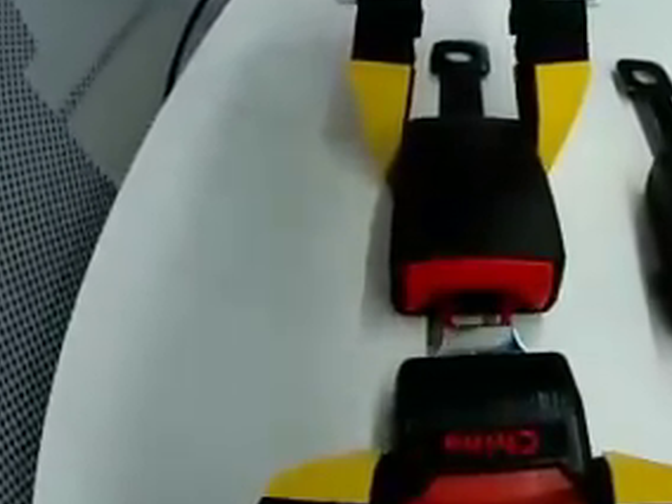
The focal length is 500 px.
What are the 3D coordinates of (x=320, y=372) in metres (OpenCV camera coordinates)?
(-0.006, 0.038, 0.157)

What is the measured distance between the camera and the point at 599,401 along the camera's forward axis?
134 mm

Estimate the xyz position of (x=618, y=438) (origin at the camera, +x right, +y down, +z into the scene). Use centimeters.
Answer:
(8.1, 5.9, 12.6)

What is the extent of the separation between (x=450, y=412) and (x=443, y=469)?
0.047 feet

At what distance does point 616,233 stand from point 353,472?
5.21 inches

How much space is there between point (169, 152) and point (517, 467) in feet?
0.639

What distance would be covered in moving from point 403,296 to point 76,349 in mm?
128

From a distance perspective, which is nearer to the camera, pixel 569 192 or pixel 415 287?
pixel 415 287

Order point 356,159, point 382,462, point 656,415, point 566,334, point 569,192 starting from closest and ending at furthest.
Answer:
point 382,462, point 656,415, point 566,334, point 569,192, point 356,159

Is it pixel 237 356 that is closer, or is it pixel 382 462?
pixel 382 462

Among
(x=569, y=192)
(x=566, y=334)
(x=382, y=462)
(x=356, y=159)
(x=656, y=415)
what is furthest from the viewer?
(x=356, y=159)

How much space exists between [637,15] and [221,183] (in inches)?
10.38

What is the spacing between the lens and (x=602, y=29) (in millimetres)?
239

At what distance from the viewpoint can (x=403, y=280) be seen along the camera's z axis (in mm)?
144

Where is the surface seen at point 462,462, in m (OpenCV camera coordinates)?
(0.027, 0.049, 0.107)

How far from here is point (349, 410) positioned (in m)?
0.148

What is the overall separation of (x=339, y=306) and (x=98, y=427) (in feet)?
0.324

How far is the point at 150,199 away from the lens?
0.210 m

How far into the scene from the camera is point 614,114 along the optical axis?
0.652 feet

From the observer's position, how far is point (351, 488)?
9.2 centimetres

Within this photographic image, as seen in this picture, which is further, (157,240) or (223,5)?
(223,5)

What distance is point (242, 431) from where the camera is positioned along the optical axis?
5.90 inches

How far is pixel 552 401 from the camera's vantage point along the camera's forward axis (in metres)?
0.111
